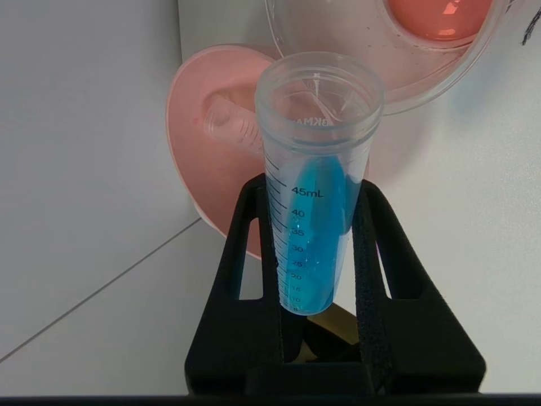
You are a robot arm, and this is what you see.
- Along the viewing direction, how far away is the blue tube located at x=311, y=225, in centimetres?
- 11.2 cm
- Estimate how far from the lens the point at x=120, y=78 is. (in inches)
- 11.3 in
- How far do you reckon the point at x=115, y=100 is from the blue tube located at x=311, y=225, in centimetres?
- 24.3 cm
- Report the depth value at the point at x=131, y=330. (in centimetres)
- 44.3 cm
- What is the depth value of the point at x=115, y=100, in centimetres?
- 29.2 cm
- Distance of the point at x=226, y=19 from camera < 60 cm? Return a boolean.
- True
